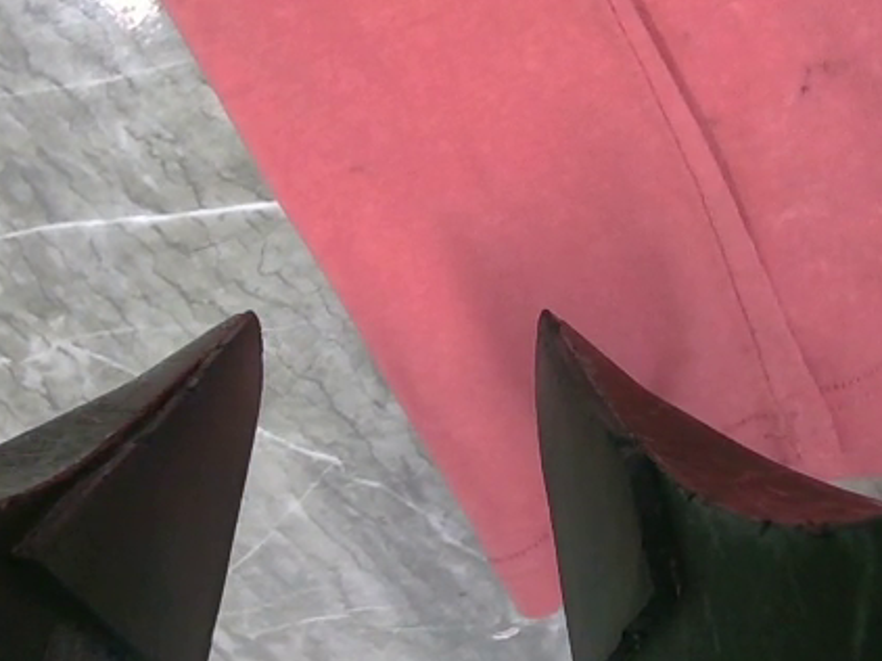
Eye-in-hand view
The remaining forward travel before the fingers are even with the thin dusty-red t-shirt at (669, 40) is 95 millimeters.
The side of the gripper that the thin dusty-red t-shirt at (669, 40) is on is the right.
